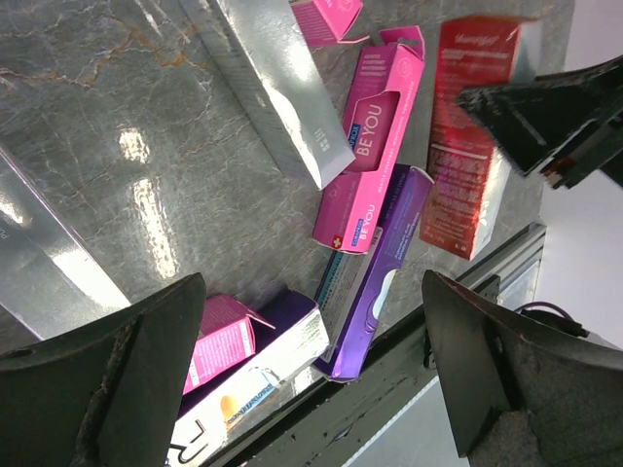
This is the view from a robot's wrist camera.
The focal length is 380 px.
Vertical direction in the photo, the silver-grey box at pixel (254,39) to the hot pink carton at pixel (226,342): down.
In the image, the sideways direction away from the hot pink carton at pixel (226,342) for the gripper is right.
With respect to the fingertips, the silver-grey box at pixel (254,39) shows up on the left side of the frame.
